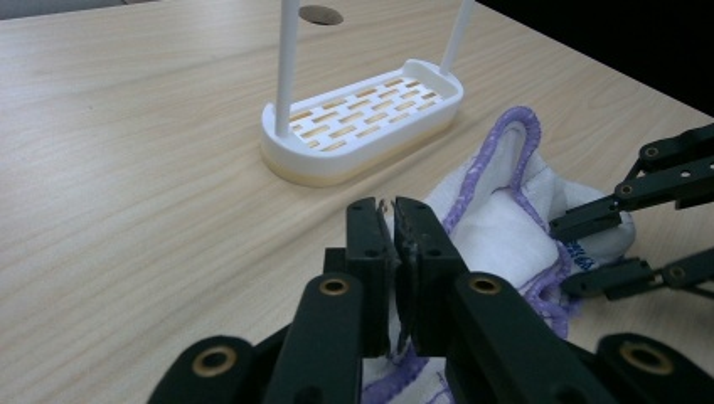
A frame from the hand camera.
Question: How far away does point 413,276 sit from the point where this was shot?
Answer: Looks like 8cm.

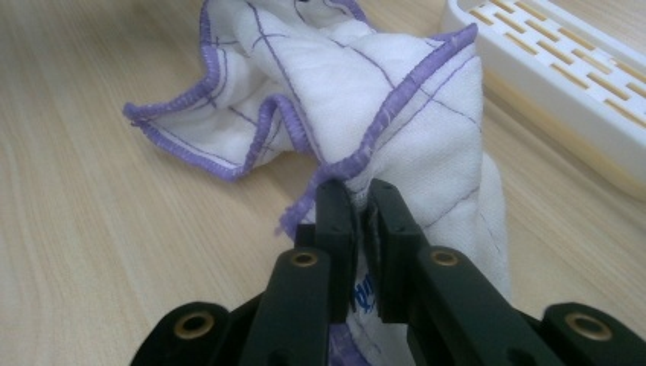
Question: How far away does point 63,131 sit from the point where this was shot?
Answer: Looks like 19cm.

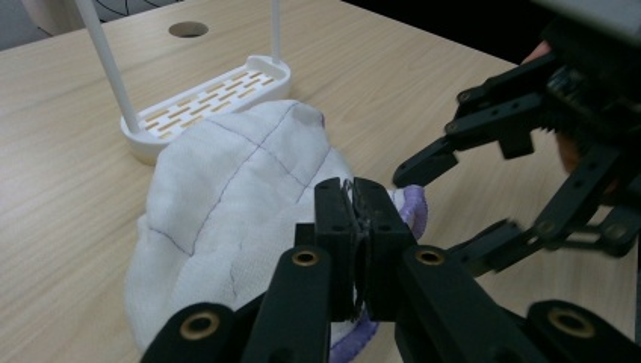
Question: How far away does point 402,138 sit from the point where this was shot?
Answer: Looks like 31cm.

